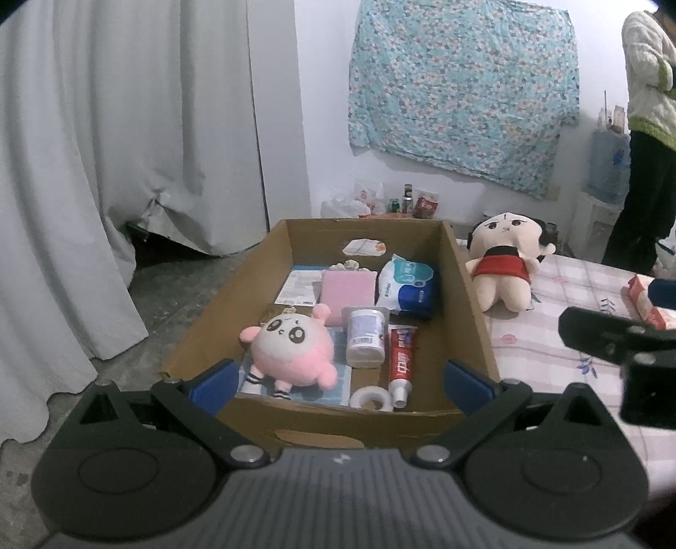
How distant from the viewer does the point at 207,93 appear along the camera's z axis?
1112mm

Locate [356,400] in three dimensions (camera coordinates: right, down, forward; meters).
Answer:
(0.021, 0.125, 0.342)

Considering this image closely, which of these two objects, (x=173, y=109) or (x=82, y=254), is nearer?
(x=82, y=254)

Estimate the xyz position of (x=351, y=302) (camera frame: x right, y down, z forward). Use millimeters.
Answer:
(21, 19, 467)

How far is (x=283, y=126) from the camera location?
1364 mm

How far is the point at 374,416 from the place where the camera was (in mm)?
211

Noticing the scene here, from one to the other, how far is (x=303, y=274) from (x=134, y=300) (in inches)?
42.96

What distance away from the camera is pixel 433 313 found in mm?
451

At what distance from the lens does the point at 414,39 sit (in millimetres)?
1311

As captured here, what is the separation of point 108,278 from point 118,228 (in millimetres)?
430

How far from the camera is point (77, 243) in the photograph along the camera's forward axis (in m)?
0.727

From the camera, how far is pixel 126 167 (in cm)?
101.2

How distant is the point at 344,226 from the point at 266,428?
1.300ft

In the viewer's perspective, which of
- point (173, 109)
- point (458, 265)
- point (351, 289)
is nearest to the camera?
point (458, 265)

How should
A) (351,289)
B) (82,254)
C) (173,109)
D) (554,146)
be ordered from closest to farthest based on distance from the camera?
1. (351,289)
2. (82,254)
3. (173,109)
4. (554,146)

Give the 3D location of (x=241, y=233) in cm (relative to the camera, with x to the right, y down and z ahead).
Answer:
(-49.5, -28.6, 156.5)

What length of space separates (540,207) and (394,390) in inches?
68.82

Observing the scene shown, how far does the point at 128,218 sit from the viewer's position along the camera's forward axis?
3.856ft

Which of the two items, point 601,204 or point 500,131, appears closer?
point 601,204

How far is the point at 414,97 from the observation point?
1503 mm

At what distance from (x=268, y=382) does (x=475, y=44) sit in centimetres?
184.3

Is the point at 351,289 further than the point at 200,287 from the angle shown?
No

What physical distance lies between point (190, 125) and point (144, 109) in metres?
0.237
